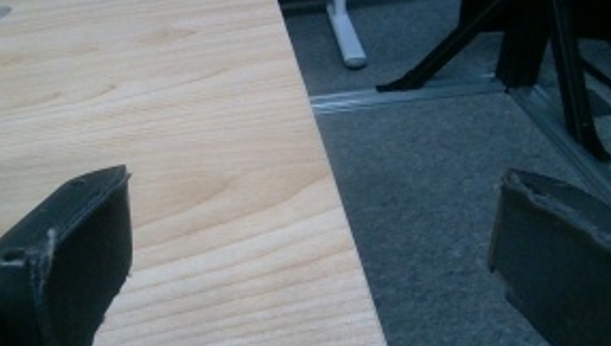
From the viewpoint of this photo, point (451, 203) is 1.108 m away.
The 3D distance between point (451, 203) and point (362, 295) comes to 1.007 m.
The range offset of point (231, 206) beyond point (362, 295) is 0.034 m.
